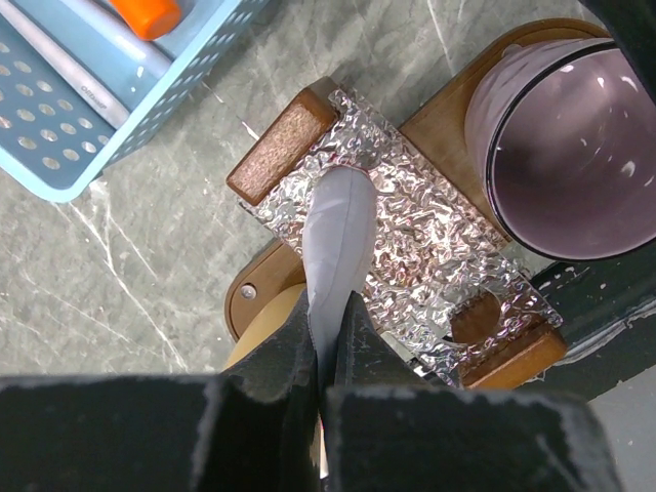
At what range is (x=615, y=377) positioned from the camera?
33.5cm

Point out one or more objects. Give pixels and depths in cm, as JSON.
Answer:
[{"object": "basket", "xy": [46, 154], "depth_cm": 24.8}, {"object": "toothbrush", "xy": [77, 75], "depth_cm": 28.5}, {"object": "tray", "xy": [254, 295], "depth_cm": 31.7}, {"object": "worktop", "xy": [128, 267], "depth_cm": 35.3}, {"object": "crinkled holder", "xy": [425, 247], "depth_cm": 22.3}, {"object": "purple cup", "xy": [590, 154], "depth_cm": 23.2}]

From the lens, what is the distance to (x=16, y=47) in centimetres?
27.9

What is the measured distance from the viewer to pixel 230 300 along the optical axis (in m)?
0.322

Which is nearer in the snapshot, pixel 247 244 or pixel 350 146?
pixel 350 146

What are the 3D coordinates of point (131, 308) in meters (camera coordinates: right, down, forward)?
(-0.160, 0.051, 0.370)

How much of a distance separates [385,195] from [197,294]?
0.205 m

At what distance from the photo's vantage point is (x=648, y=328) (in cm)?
31.4

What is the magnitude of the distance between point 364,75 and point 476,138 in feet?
0.345

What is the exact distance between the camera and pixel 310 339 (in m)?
0.099

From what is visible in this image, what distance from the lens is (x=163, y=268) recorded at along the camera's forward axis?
1.148 ft

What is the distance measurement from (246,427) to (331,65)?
0.262 metres

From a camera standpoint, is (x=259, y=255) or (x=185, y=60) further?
(x=259, y=255)

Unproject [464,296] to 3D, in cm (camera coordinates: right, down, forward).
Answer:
(7.3, 2.7, 23.2)

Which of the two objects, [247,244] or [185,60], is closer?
[185,60]

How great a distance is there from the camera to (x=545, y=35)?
0.223 metres

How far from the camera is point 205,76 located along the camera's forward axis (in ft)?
0.930

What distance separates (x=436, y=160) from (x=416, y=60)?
62 mm
